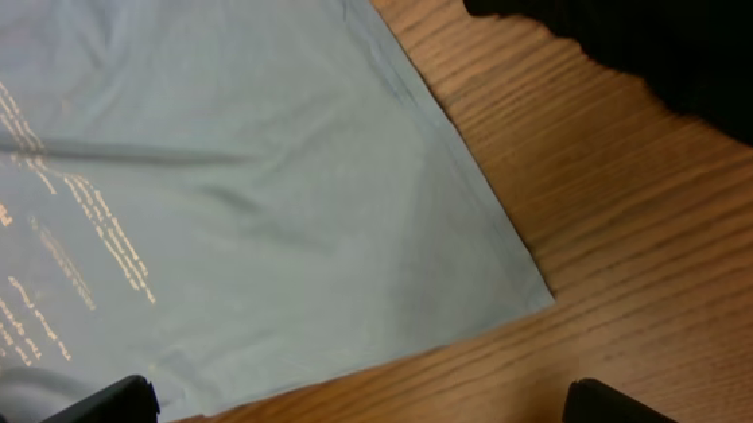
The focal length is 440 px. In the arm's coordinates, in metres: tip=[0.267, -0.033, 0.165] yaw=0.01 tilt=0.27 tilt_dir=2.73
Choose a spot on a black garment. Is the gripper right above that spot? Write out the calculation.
Black garment: pixel (709, 47)
Going straight down, the gripper lands at: (435, 209)
Error right in the image ≈ 0.111 m
Error up in the image ≈ 0.083 m
Image right, in the arm's axes = (cos(yaw), sin(yaw)) = (cos(0.01), sin(0.01)) = (1.000, 0.010)
Image up, in the arm's axes = (-sin(yaw), cos(yaw)) = (-0.010, 1.000)
Move = error right × image right + error up × image up = 0.111 × (1.000, 0.010) + 0.083 × (-0.010, 1.000) = (0.110, 0.084) m
Target = tip + move = (0.267, -0.033) + (0.110, 0.084) = (0.377, 0.051) m
Length of the move = √(0.110² + 0.084²) = 0.138 m
Lined up (within 0.02 m)? 0.138 ≥ 0.02, so no
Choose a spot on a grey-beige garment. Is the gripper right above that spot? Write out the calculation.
Grey-beige garment: pixel (224, 231)
Going straight down, the gripper lands at: (435, 209)
Error right in the image ≈ -0.142 m
Error up in the image ≈ -0.025 m
Image right, in the arm's axes = (cos(yaw), sin(yaw)) = (cos(0.01), sin(0.01)) = (1.000, 0.010)
Image up, in the arm's axes = (-sin(yaw), cos(yaw)) = (-0.010, 1.000)
Move = error right × image right + error up × image up = -0.142 × (1.000, 0.010) + (-0.025) × (-0.010, 1.000) = (-0.142, -0.026) m
Target = tip + move = (0.267, -0.033) + (-0.142, -0.026) = (0.125, -0.059) m
Length of the move = √((-0.142)² + (-0.026)²) = 0.144 m
Lined up (within 0.02 m)? 0.144 ≥ 0.02, so no
